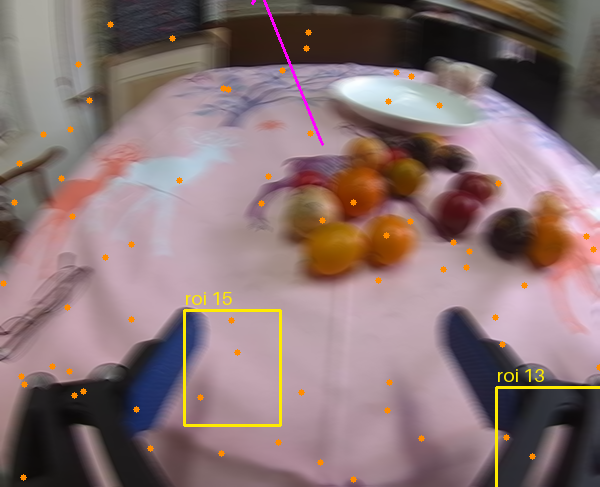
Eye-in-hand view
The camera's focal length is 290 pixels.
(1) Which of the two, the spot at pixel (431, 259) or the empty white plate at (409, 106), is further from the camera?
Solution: The empty white plate at (409, 106).
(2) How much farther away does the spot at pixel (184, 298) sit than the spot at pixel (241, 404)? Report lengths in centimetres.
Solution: 5.1 centimetres.
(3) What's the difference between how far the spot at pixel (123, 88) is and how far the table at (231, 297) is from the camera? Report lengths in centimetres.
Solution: 90.5 centimetres.
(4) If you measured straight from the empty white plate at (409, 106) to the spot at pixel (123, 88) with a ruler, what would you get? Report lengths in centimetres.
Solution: 135.0 centimetres.
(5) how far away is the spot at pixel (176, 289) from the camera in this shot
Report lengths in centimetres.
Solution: 19.5 centimetres.
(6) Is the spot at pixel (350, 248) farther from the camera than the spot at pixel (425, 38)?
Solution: No.
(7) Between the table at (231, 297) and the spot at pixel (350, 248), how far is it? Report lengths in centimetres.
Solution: 8.8 centimetres.
